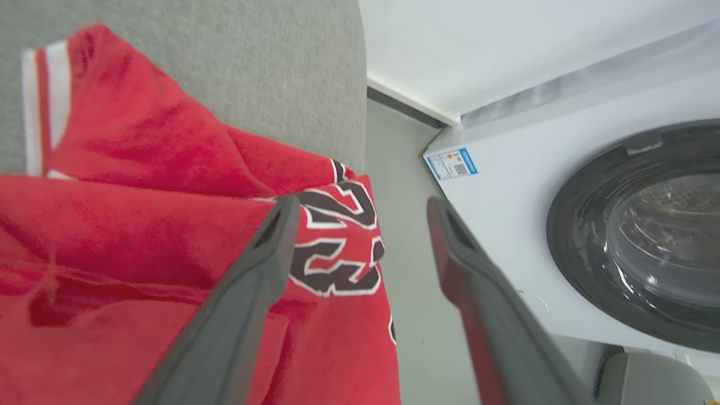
Comparing how far the washer seen at (663, 236) and the surface at (9, 100) are from the camera, the farther is the washer seen at (663, 236).
Going straight from the washer seen at (663, 236) to the surface at (3, 170) covers 31.4 inches.
The surface at (74, 32) sits 5.2 inches from the camera.
Comparing the surface at (235, 329) with the surface at (3, 170), the object at greater depth is the surface at (3, 170).
Along the camera's viewing axis, the surface at (494, 93) is 26.7 inches out.
